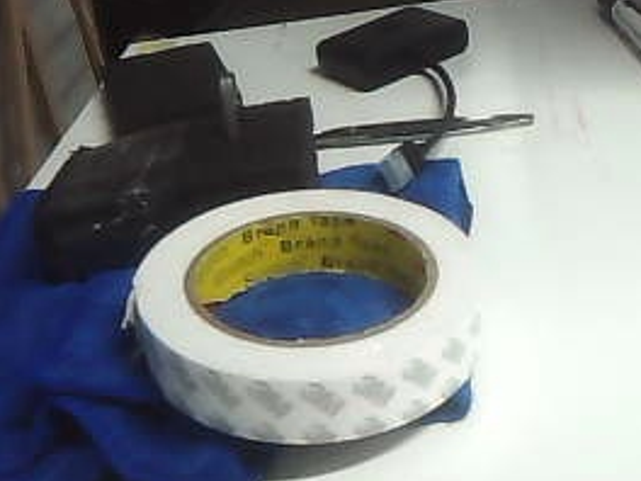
What sign is the blue cloth seen at (25, 419)'s horizontal offset from centre if leftward counts as positive, positive or negative?

Positive.

If the robot shifts sideways to the camera's left, does it go toward or away from the blue cloth seen at (25, 419)?

Toward.

